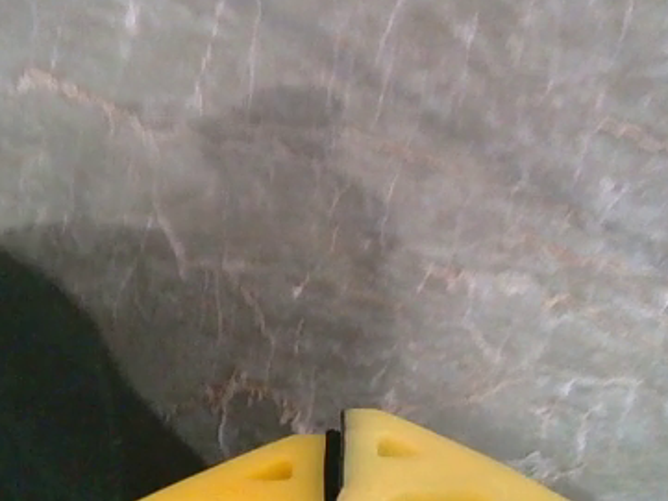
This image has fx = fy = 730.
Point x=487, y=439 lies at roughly 173 mm from the camera.
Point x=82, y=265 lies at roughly 159 mm from the camera.
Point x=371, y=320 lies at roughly 166 mm from the camera.
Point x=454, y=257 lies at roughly 166 mm from the camera.
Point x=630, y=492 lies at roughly 178 mm from the camera.
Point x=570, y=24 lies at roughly 160 mm from the camera.
